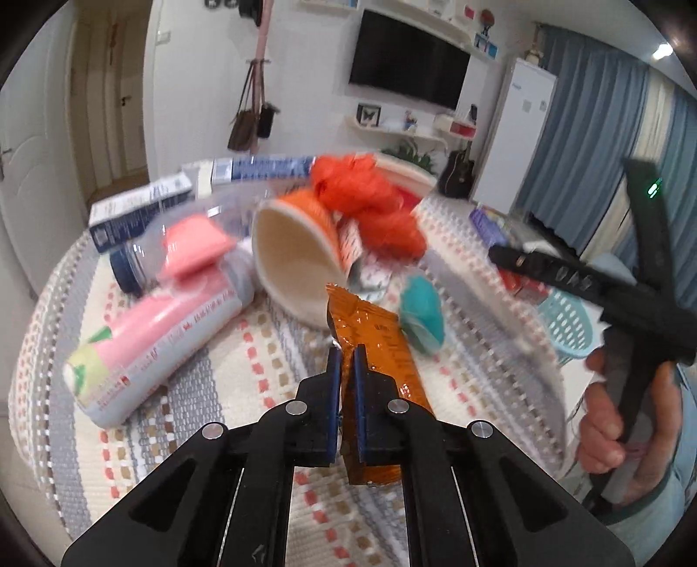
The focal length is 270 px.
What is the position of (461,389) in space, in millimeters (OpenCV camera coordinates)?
(84, 74, 177)

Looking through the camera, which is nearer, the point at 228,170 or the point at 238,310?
the point at 238,310

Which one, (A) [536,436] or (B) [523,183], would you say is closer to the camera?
(A) [536,436]

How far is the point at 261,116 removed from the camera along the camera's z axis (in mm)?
1214

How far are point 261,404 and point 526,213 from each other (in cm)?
323.1

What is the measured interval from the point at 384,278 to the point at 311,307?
8.0cm

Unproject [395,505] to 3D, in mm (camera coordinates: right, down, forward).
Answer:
(25, 118, 110)

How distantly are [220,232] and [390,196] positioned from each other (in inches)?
5.60

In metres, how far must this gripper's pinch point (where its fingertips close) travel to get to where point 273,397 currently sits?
0.061

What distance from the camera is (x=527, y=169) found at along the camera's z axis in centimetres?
204.5

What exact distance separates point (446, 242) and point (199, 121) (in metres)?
1.731

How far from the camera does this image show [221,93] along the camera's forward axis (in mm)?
1192

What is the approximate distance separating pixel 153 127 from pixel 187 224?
176.9cm

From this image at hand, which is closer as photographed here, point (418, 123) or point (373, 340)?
point (373, 340)

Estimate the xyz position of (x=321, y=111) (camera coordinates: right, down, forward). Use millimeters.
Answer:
(-194, -1233, 1562)

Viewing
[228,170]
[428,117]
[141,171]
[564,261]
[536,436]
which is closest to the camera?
[564,261]

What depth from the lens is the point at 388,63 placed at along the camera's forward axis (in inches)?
55.07

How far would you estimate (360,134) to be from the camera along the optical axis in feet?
5.928

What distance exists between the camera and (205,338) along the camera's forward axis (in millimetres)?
156

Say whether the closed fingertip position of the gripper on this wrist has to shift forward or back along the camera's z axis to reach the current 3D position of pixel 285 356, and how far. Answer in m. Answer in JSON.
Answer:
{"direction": "forward", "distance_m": 0.044}

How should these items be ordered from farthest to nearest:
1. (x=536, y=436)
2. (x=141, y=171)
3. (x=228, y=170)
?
(x=141, y=171)
(x=228, y=170)
(x=536, y=436)

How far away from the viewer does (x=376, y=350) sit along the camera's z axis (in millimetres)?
135

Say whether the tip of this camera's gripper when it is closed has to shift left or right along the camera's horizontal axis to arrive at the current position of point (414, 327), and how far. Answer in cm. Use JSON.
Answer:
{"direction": "right", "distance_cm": 4.3}

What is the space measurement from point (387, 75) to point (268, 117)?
0.946 m

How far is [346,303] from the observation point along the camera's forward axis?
14.8 cm

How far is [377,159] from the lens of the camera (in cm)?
27.6

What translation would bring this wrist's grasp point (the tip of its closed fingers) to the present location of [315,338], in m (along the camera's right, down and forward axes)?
(-0.024, 0.001, 0.059)
